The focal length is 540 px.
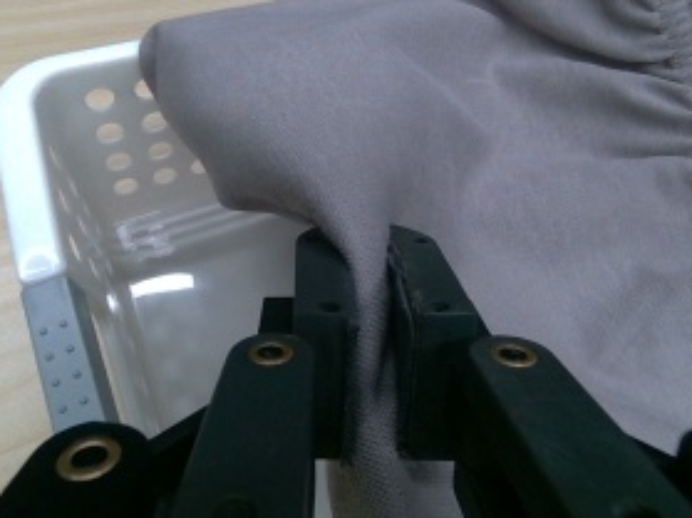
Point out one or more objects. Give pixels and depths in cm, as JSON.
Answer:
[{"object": "grey garment", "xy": [561, 159], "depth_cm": 16.8}, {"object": "white perforated basket", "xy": [26, 159], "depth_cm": 13.0}]

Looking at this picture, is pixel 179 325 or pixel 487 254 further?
pixel 179 325

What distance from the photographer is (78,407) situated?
110mm

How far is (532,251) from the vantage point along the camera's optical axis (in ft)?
0.499

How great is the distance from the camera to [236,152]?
10.6 centimetres

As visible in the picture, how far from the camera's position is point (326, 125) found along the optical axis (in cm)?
10.9

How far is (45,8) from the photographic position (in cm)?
25.3

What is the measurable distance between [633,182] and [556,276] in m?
0.043

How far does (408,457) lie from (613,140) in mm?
133

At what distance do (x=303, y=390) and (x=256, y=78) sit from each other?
0.244ft

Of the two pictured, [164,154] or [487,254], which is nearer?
[487,254]

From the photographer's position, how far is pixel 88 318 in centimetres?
12.4

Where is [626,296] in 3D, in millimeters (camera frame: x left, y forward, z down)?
(-76, 151, 10)

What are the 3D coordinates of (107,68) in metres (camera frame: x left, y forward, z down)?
(0.069, 0.150, -0.055)

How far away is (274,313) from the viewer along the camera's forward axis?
8.9cm

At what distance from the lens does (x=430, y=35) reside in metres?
0.164

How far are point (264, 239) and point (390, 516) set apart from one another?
0.154m

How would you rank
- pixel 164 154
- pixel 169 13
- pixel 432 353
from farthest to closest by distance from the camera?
pixel 169 13 > pixel 164 154 > pixel 432 353
